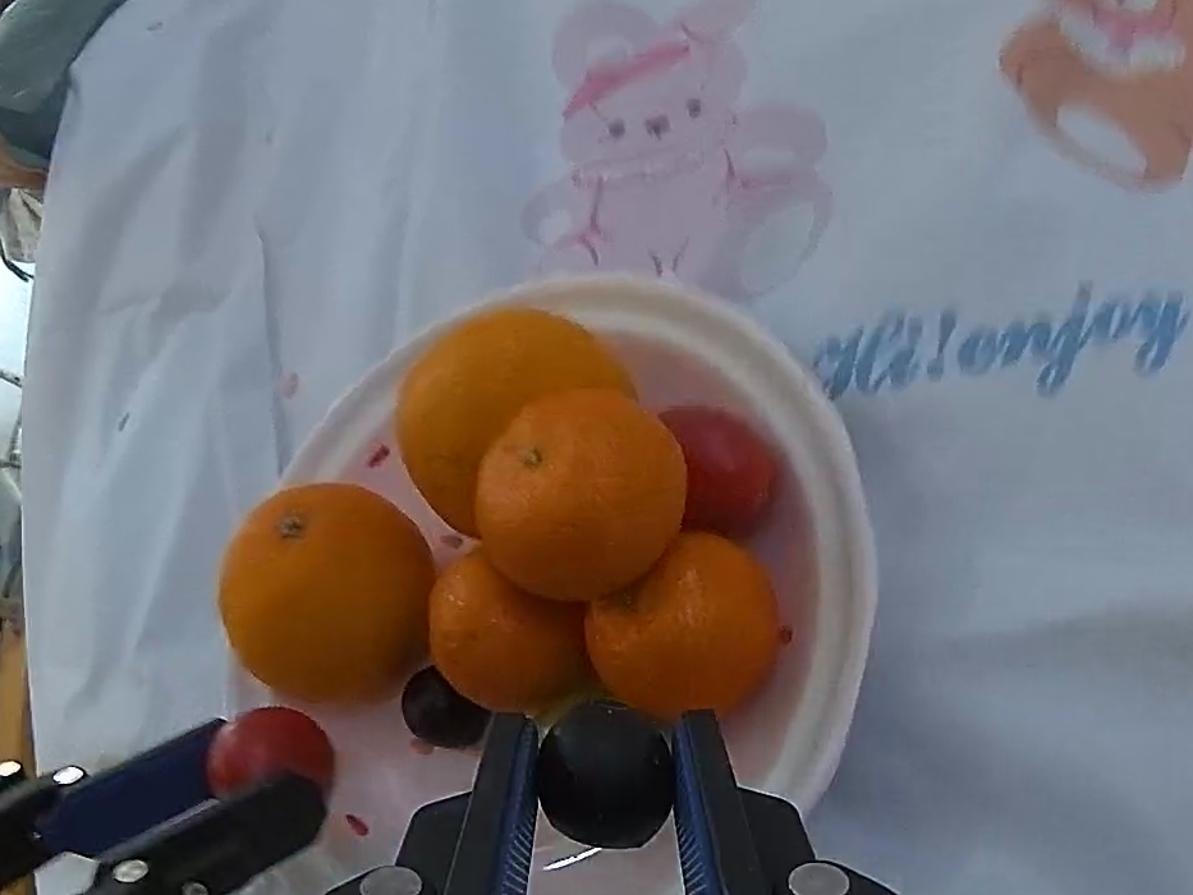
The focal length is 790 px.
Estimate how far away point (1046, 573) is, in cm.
14.6
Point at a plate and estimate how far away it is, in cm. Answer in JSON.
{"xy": [834, 504], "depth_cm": 16.5}
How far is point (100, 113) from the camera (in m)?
0.35
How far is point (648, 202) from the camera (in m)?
0.23
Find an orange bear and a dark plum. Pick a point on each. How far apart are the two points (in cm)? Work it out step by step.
Orange bear: at (1142, 36), depth ≈ 15.4 cm
Dark plum: at (605, 775), depth ≈ 11.6 cm
Difference in the image plane ≈ 24.0 cm
Depth difference = 15.4 − 11.6 = 3.8 cm
Total distance = √(difference in the image plane² + depth difference²) = √(24.0² + 3.8²) = 24.3 cm
